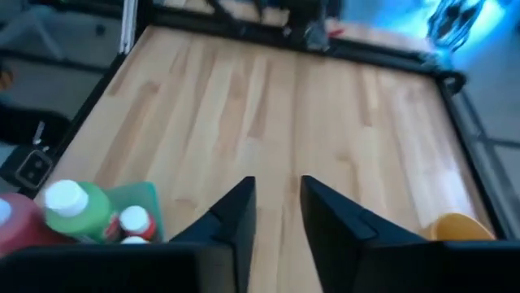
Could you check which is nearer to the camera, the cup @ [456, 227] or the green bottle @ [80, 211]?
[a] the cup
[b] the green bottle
b
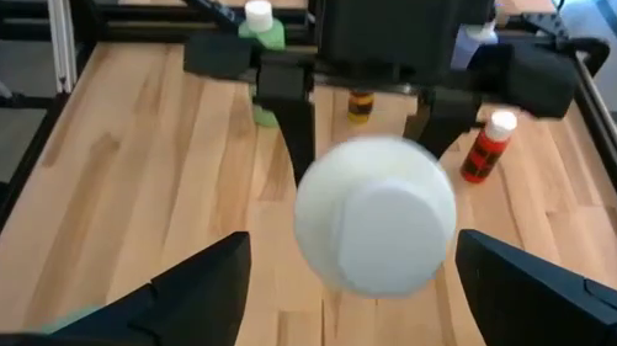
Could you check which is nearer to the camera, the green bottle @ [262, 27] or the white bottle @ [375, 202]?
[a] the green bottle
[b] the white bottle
b
